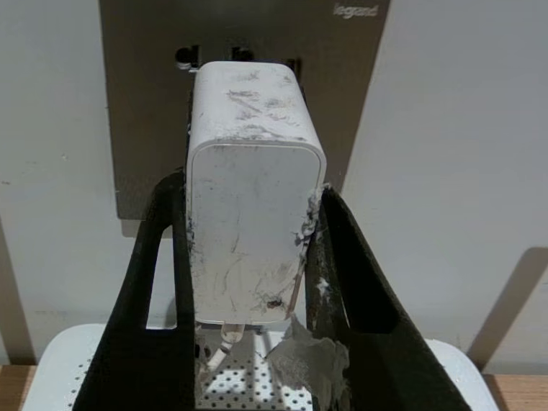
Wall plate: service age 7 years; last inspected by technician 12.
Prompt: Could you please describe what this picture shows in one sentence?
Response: A black two-fingered gripper holds a scuffed white box-shaped device with a cable at its lower end, in front of a metallic plate on a pale wall.

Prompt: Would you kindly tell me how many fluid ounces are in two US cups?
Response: Two US cups contain 16 US fluid ounces.

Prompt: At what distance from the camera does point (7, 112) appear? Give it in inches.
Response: 6.3 inches or so.

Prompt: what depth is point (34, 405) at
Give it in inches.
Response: Roughly 7.3 inches.

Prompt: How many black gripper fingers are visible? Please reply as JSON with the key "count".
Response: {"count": 2}

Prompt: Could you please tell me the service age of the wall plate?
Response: 7 years

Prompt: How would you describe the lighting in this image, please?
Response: Fairly dim indoor light with soft shadows

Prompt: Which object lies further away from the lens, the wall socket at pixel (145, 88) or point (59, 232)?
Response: I'd go with point (59, 232).

